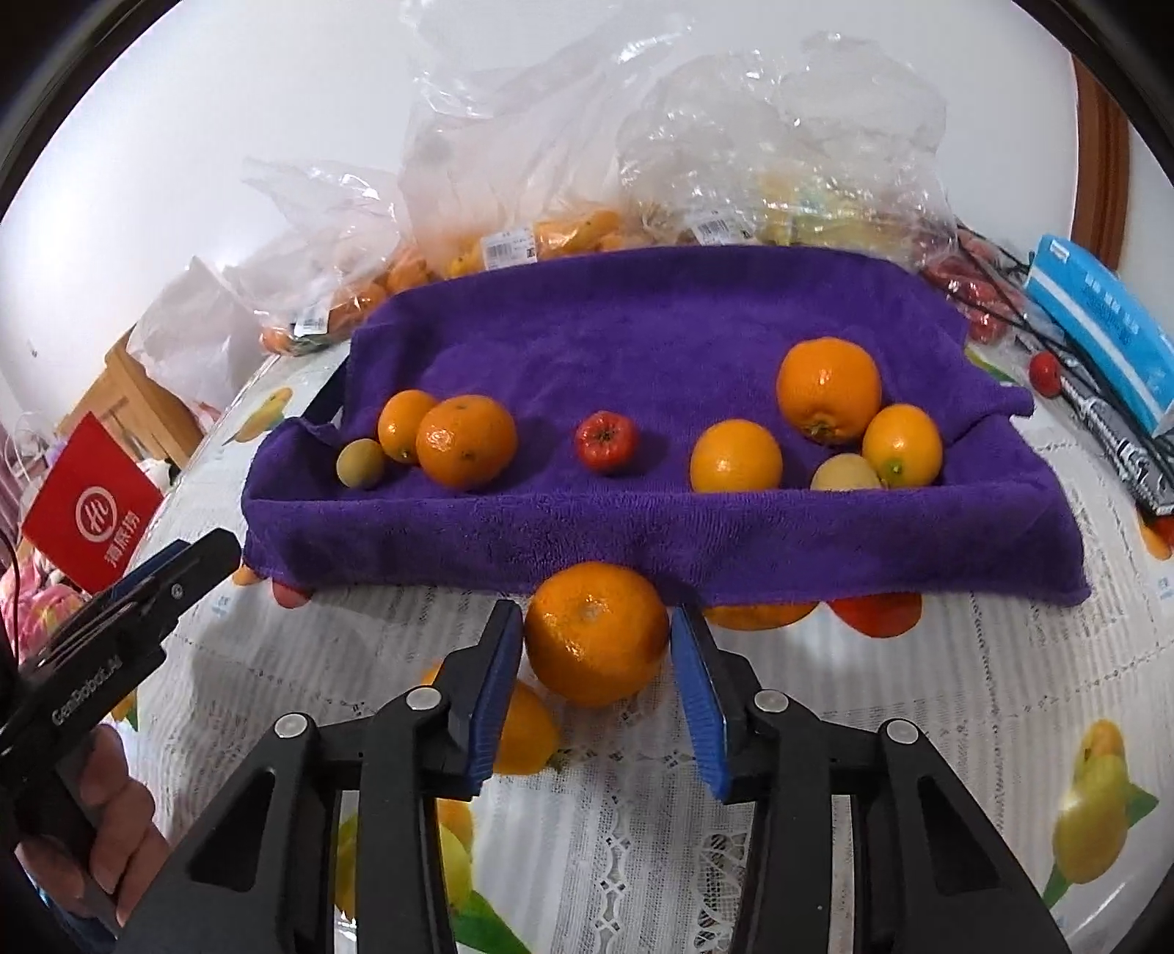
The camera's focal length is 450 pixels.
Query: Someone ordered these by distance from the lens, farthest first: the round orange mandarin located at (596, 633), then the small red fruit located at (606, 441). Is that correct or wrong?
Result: wrong
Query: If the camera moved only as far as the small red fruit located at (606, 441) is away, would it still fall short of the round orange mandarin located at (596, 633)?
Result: no
